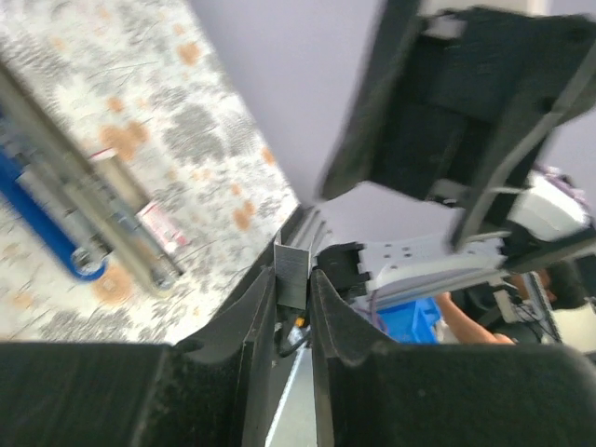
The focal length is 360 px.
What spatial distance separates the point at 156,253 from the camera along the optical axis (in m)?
0.377

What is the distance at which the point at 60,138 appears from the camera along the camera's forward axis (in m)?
0.330

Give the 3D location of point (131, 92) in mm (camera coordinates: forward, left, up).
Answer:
(474, 222, 179)

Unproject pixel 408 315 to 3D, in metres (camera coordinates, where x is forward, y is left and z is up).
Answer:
(0.902, -0.270, -0.217)

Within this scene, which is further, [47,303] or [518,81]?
[47,303]

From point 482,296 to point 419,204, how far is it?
89.2cm

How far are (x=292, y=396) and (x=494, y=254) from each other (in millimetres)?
350

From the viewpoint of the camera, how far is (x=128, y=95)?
465 millimetres

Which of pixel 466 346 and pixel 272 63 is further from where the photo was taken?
pixel 272 63

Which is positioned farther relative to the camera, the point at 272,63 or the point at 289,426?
the point at 272,63

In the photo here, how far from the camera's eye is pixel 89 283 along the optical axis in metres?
0.333

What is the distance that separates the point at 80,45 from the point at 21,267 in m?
0.289

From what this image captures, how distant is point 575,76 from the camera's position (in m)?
0.152

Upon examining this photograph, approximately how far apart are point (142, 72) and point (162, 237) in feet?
0.853

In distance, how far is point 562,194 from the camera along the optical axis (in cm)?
39.9

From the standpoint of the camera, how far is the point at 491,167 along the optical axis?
0.140 m

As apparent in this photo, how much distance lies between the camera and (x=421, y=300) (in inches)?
40.53

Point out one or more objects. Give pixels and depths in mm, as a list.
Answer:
- short grey staple strip [291,272]: 126 mm
